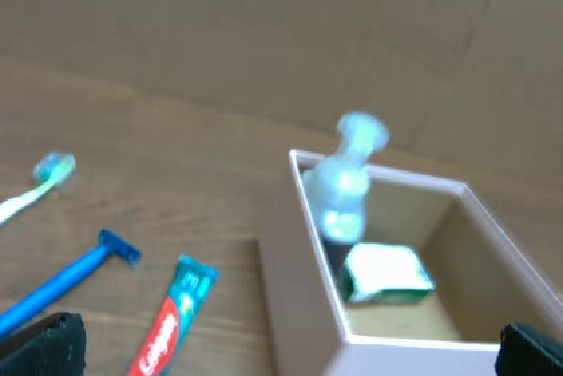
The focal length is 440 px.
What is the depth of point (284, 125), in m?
0.636
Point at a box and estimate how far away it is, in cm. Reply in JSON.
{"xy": [381, 364], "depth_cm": 24.3}
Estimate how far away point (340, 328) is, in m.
0.233
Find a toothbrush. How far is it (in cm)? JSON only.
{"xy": [54, 169], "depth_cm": 39.1}
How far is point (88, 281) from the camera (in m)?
0.323
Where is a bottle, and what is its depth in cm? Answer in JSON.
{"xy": [336, 182], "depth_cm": 30.5}
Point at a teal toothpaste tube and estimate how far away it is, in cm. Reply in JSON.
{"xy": [197, 276], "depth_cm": 35.2}
